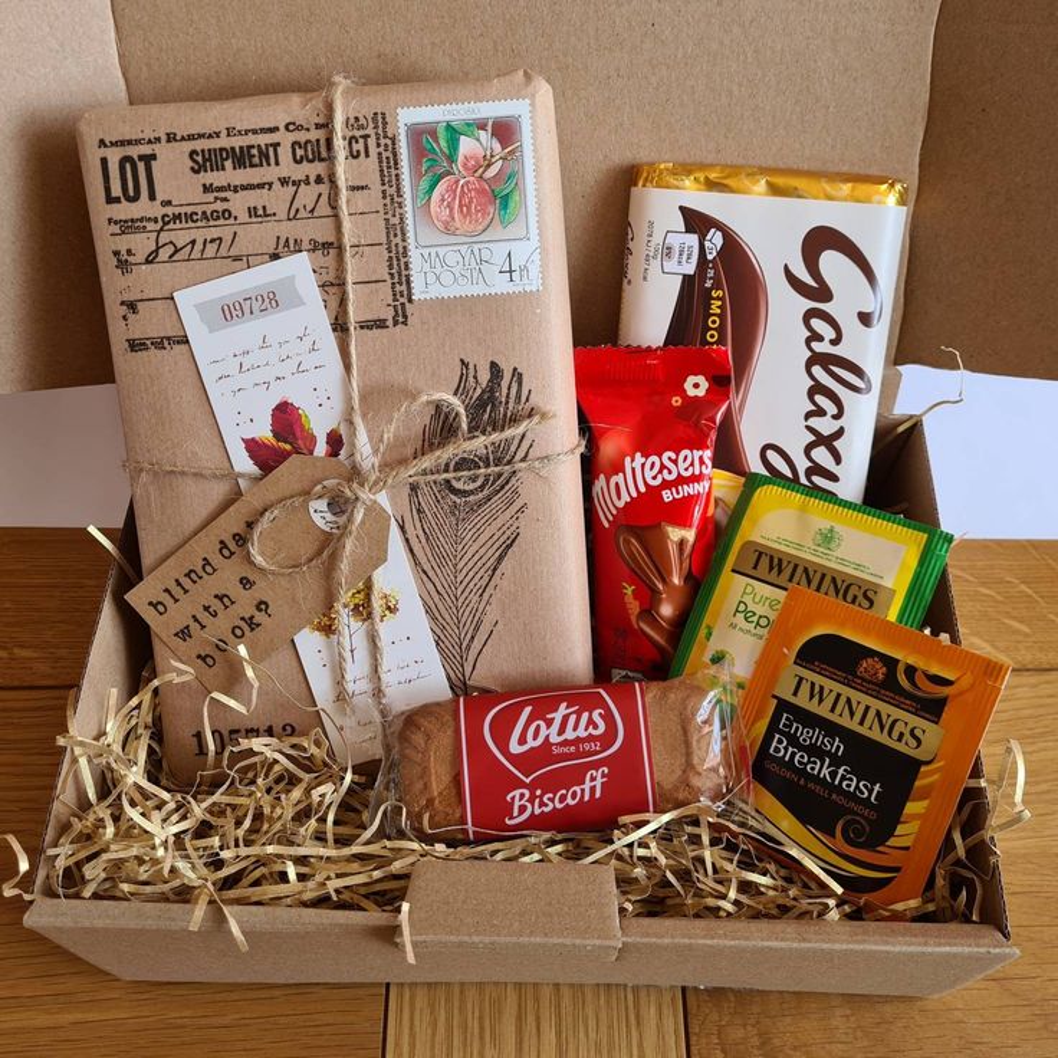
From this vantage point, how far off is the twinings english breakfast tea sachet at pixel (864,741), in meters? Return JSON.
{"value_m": 0.394}
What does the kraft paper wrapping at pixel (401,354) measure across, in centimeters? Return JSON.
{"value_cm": 12.5}
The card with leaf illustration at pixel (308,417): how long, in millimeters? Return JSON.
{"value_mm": 129}
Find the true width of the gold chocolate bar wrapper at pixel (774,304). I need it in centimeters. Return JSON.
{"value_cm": 8.4}
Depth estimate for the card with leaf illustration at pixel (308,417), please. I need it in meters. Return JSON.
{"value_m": 0.395}
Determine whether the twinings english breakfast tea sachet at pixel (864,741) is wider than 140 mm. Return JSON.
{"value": false}
